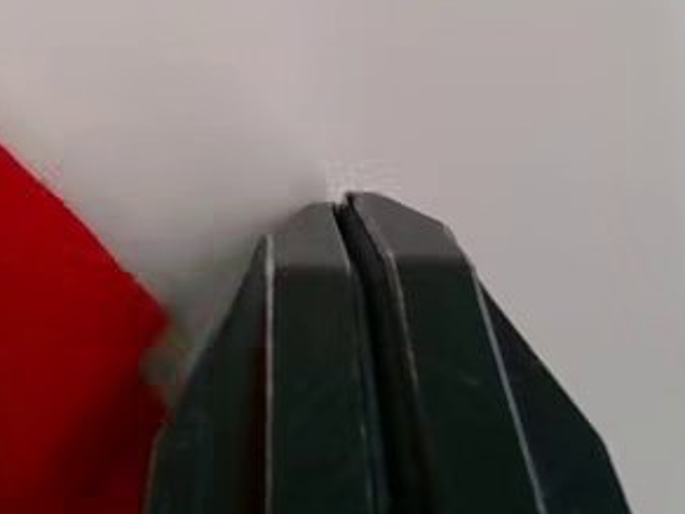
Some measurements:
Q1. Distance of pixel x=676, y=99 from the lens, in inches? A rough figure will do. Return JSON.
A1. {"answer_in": 5}

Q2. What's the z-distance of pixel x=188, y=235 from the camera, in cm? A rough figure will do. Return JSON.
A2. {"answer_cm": 10}

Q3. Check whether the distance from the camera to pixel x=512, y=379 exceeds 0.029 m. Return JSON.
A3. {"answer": true}

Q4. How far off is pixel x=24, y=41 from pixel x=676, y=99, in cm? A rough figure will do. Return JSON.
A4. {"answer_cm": 9}

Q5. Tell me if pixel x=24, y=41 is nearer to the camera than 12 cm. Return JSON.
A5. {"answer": true}

